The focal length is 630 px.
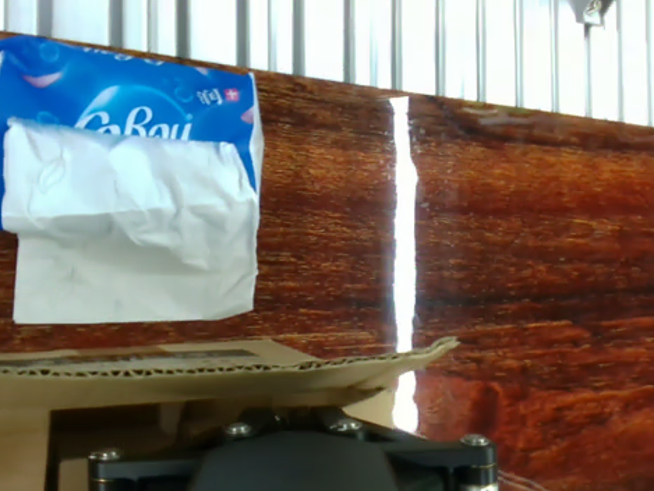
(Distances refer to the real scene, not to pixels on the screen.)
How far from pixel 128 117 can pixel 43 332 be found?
13.1cm

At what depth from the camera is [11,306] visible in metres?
0.342

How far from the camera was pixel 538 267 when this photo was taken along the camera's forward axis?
0.533 m

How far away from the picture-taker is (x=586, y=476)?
55.3 centimetres

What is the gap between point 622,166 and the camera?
0.584 metres

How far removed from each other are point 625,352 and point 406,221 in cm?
26.2

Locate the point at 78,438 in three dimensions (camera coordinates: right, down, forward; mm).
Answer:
(-133, 103, 331)

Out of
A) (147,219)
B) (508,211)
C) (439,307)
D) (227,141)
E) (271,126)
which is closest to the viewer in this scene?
(147,219)

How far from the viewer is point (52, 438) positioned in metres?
0.323

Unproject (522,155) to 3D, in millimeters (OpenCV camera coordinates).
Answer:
(160, -74, 527)

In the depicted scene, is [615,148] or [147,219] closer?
[147,219]

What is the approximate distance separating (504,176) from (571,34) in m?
0.148

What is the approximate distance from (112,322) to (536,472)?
1.200 ft

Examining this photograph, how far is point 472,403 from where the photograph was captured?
1.627 feet

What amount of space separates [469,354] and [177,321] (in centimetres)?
23.4

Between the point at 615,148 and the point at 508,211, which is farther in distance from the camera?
the point at 615,148

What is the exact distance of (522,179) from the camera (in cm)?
52.7

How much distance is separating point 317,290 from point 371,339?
2.24 inches

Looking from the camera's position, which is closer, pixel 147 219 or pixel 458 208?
pixel 147 219

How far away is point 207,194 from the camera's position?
34.2 centimetres

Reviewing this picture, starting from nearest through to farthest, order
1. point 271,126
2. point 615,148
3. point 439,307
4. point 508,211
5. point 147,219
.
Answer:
1. point 147,219
2. point 271,126
3. point 439,307
4. point 508,211
5. point 615,148

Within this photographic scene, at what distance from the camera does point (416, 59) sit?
479 mm

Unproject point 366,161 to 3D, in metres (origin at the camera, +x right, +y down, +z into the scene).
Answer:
(0.028, -0.061, 0.455)
